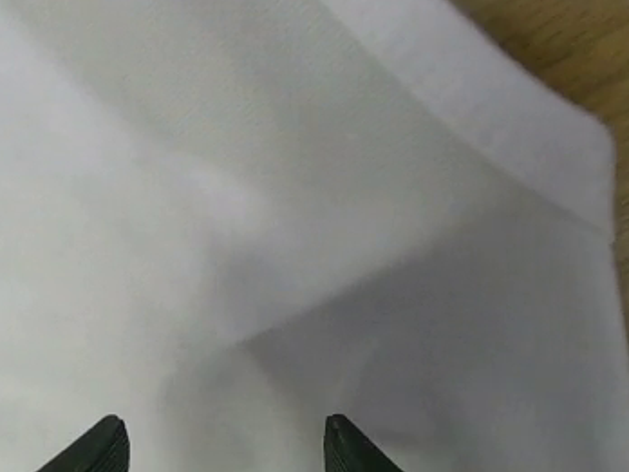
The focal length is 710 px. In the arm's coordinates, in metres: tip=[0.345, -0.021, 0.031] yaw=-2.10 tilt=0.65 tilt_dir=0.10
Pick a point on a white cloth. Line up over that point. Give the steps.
White cloth: at (26, 170)
Where the gripper would land: (258, 395)
Gap right in the image: about -0.059 m
Gap up in the image: about 0.049 m
Image right, in the arm's axes = (cos(yaw), sin(yaw)) = (cos(-2.10), sin(-2.10)) = (-0.505, -0.863)
Image up, in the arm's axes = (-sin(yaw), cos(yaw)) = (0.863, -0.505)
Move = gap right * image right + gap up * image up = -0.059 * (-0.505, -0.863) + 0.049 * (0.863, -0.505) = (0.072, 0.026) m
New position = tip + move = (0.345, -0.021) + (0.072, 0.026) = (0.417, 0.005) m
Length of the move = sqrt(0.072^2 + 0.026^2) = 0.077 m
Lined up already (within 0.02 m)? 0.077 >= 0.02, so no
